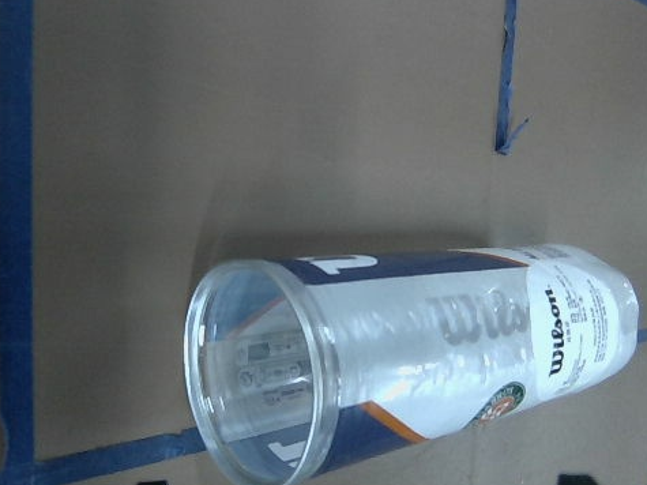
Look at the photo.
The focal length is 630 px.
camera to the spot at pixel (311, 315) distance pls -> Approximately 183 millimeters.
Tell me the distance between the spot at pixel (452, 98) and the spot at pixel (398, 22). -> Approximately 50 millimeters.
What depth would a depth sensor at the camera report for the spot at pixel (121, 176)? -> Approximately 210 millimeters.
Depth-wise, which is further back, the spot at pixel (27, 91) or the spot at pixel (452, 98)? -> The spot at pixel (452, 98).
